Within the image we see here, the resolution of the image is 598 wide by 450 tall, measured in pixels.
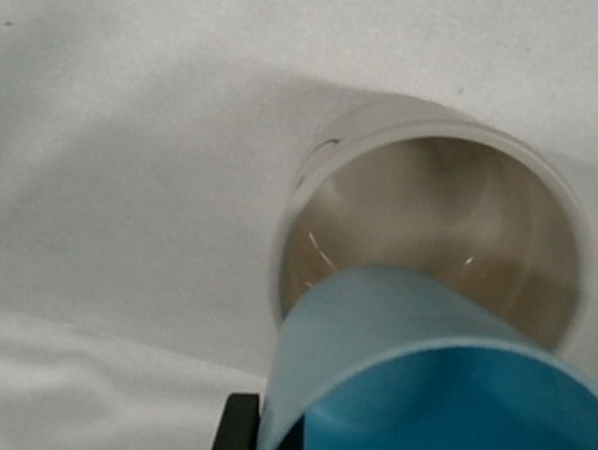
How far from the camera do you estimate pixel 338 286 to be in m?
0.211

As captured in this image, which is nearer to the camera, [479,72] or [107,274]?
[479,72]

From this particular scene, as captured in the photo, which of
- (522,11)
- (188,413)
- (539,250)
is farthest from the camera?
(188,413)

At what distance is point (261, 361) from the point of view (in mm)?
303

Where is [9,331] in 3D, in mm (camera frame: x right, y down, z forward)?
(-125, 46, 302)

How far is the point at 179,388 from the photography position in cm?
30.8

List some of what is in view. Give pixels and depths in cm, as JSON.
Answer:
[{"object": "white mug", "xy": [436, 225], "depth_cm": 28.0}, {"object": "blue cup", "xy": [454, 427], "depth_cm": 20.3}]

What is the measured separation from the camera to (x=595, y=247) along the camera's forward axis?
11.09 inches

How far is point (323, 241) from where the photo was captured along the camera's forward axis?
0.928 feet

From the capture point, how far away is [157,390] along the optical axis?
0.308m

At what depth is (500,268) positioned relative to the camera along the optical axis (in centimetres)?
28.5

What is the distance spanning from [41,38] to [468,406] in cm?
20.3

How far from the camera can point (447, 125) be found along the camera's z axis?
0.267 m

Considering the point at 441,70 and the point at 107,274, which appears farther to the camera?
the point at 107,274

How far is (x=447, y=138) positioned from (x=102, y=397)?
18.7cm

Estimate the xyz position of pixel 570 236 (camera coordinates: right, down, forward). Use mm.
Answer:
(110, 5, 280)

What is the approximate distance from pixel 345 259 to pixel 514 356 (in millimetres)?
106
